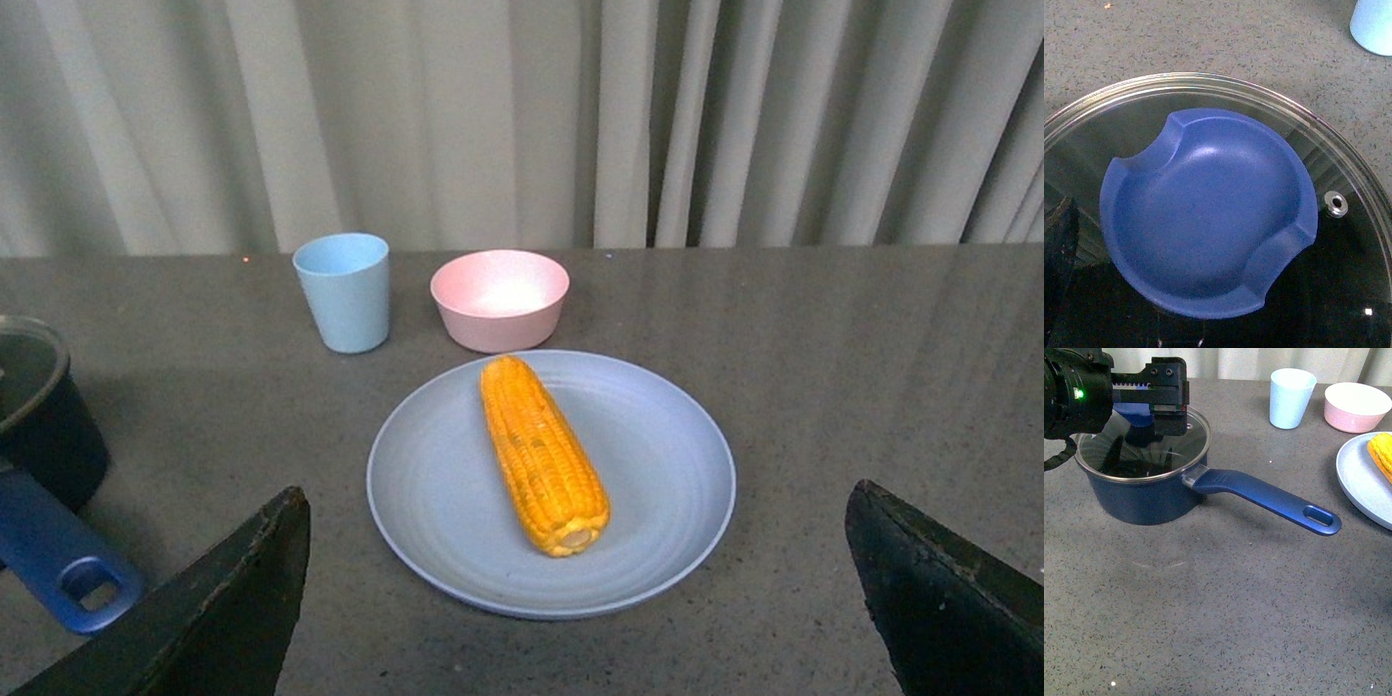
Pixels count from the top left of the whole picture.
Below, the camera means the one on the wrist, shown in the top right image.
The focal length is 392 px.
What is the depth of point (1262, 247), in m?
0.10
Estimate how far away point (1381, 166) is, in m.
0.28
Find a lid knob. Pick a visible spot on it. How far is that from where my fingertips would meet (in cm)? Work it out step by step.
Where the fingertips would meet: pixel (1230, 212), depth ~ 10.2 cm
Lid knob: pixel (1206, 208), depth ~ 10.7 cm
Ahead = object depth - fingertip depth = 10.7 - 10.2 = 0.5 cm
Right of the fingertips ~ -0.6 cm
Down from the fingertips ~ 0.0 cm
Total distance = sqrt(ahead**2 + right**2 + down**2) = sqrt(0.5**2 + (-0.6)**2 + 0.0**2) = 0.8 cm
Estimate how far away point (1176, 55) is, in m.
0.32
